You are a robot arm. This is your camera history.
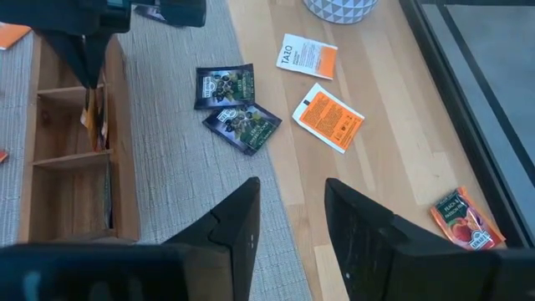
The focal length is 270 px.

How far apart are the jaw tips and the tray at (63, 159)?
Distance is 0.240 m.
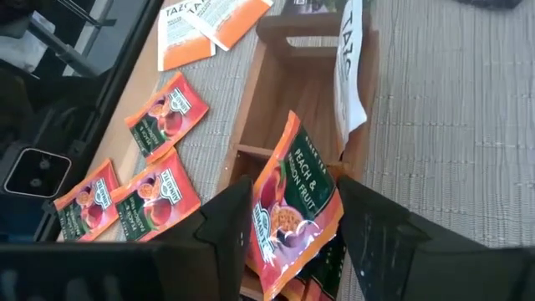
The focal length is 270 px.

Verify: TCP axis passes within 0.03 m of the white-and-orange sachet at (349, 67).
No
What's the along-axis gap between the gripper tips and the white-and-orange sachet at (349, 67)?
0.024 m in the pointing direction.
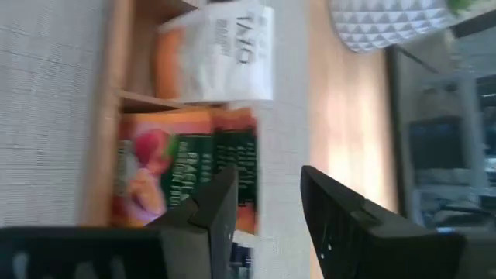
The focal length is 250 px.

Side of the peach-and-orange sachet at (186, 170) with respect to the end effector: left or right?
Left!
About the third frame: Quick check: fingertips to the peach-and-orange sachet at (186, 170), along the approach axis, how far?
Something like 0.028 m.
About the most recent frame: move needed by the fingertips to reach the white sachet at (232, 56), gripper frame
Should be 0.021 m left, 0.049 m up and 0.084 m forward.
